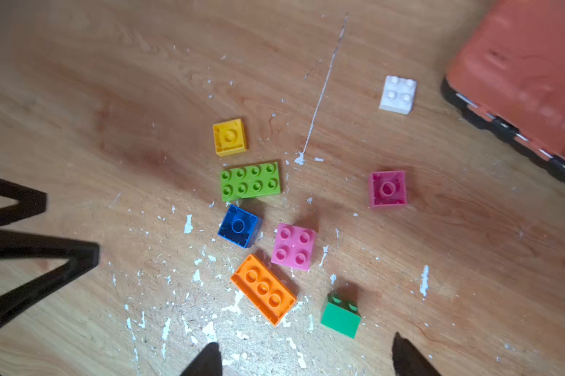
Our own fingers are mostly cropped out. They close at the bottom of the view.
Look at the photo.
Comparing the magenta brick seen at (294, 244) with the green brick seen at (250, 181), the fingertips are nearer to the magenta brick.
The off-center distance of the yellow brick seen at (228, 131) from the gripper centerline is 3.5 inches left.
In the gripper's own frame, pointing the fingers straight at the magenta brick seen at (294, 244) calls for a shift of 0.5 inches left and 1.0 inches down.
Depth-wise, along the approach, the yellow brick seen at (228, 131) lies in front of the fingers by 8.5 inches.
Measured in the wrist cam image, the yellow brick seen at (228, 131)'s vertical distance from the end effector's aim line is 1.7 inches up.
